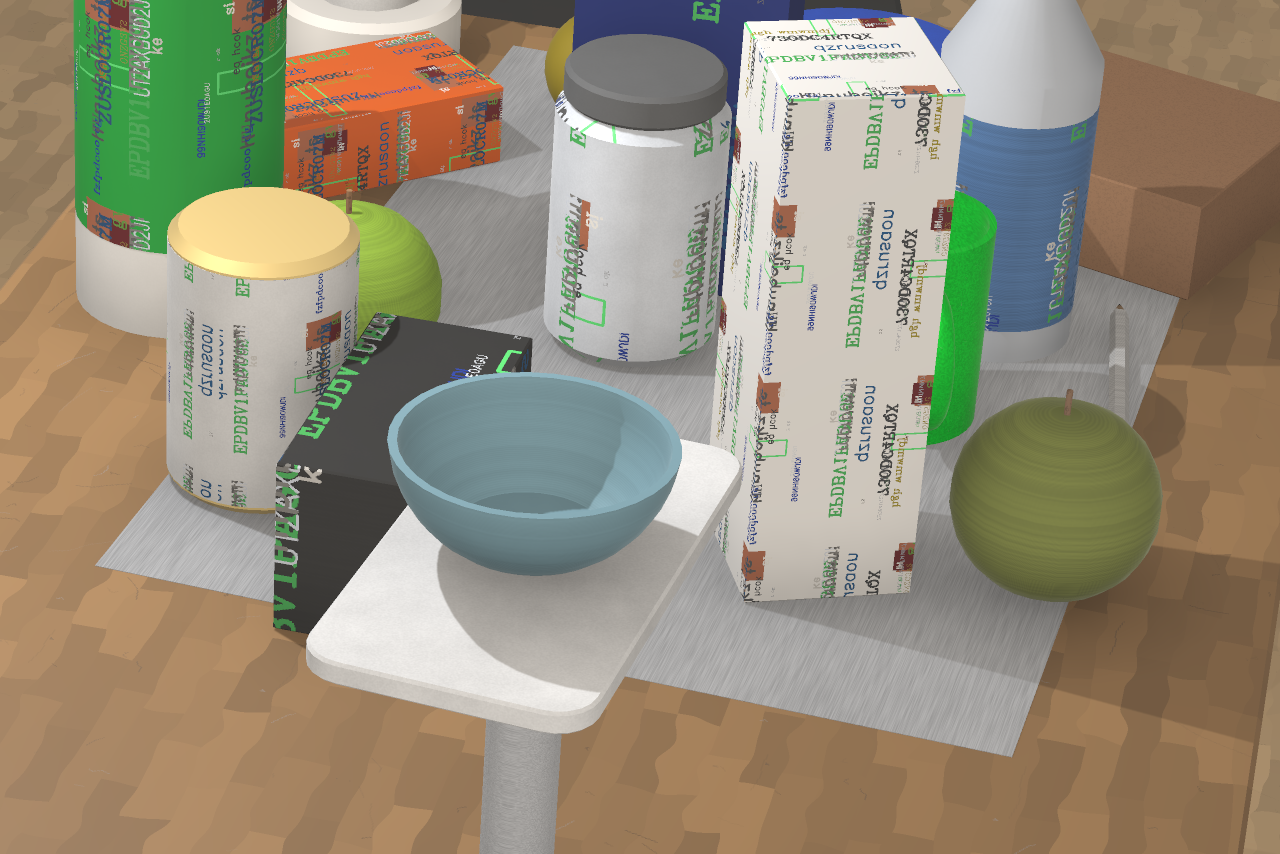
Say whether the spot at pixel 1065,434 is located less than 2 ft from the camera that shot this.
no

How far back from the lens is the can at 252,334?
Estimated at 4.9 ft.

Looking at this photo, what's the depth of the bowl at 533,469?
It's about 4.1 ft away.

Which one is farther, camera-wise: the spot at pixel 1226,231 or the box at 833,302?
The spot at pixel 1226,231 is further.

What's the distance to the jar at 637,200 from the camera position?
That's 5.3 ft.

Estimate depth: the spot at pixel 505,369.
Maybe 4.9 ft.

Find the depth of the spot at pixel 550,517.
It's about 3.9 ft away.

Farther one, the spot at pixel 639,244 or the spot at pixel 49,221?
That would be the spot at pixel 49,221.

